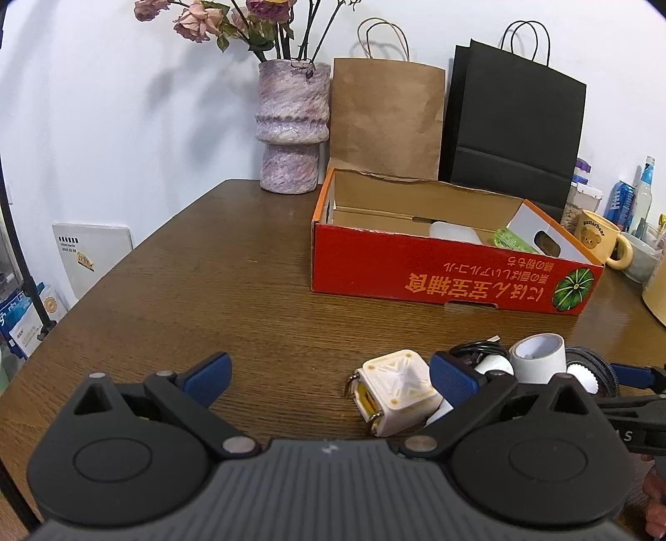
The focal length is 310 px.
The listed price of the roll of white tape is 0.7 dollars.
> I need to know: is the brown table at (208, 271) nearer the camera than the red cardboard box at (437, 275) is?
no
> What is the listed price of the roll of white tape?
The listed price of the roll of white tape is 0.7 dollars.
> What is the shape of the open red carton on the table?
The open red carton is rectangular.
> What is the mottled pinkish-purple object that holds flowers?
It is a vase.
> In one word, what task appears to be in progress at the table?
Tidying
